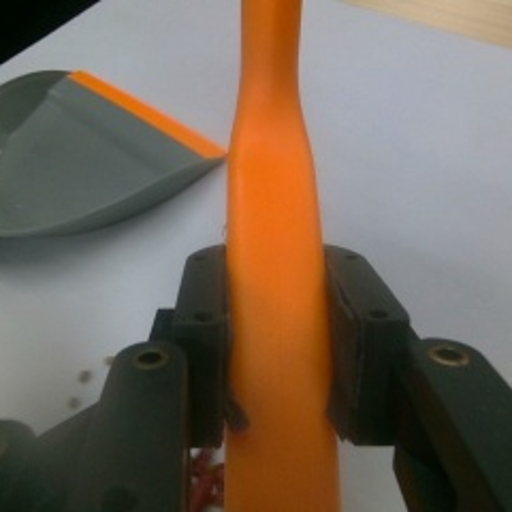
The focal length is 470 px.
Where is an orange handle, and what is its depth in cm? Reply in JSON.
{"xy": [280, 453], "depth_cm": 7.7}
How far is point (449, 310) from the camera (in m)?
0.21
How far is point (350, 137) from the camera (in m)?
0.28
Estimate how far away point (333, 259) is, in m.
0.10
